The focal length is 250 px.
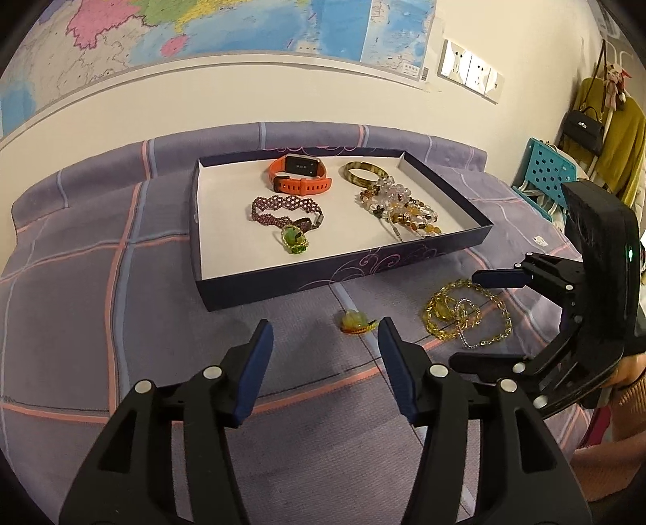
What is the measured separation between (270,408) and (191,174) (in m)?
0.277

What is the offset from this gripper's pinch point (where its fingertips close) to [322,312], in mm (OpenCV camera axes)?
(-1, 0, 35)

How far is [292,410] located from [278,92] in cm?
37.6

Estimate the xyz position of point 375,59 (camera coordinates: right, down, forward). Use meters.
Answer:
(0.083, -0.328, 0.301)

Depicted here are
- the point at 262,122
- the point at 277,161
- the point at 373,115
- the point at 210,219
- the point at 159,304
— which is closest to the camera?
the point at 159,304

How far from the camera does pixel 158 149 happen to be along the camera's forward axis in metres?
0.256

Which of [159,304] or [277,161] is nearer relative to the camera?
[159,304]

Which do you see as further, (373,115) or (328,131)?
(373,115)

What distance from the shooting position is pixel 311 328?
155 mm

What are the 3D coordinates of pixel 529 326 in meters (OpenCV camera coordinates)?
(0.202, 0.064, 0.177)

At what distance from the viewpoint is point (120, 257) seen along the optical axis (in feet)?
0.522

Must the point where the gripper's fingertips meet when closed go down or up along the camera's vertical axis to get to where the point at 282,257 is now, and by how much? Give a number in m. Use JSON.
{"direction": "up", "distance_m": 0.037}

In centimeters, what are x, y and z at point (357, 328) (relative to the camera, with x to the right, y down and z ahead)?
(2.1, 4.4, 15.5)

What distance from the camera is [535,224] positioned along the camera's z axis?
34.6 centimetres

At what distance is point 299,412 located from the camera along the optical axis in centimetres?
11.6

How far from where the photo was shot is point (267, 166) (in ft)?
0.918

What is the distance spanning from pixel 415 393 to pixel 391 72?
1.497ft

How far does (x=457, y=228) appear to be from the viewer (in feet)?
0.887

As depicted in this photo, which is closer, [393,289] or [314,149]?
[393,289]

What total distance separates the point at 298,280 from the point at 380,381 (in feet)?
0.273

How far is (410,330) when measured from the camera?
0.538 ft

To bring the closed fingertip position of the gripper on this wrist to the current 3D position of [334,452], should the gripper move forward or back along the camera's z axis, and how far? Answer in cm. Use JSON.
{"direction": "back", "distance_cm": 2.9}

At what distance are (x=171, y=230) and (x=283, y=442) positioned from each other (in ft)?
0.636

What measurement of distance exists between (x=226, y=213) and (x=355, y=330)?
157 millimetres

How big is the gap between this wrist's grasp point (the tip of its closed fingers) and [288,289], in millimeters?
46

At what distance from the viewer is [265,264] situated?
18.5cm

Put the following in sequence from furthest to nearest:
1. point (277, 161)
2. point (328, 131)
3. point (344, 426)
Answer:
1. point (328, 131)
2. point (277, 161)
3. point (344, 426)
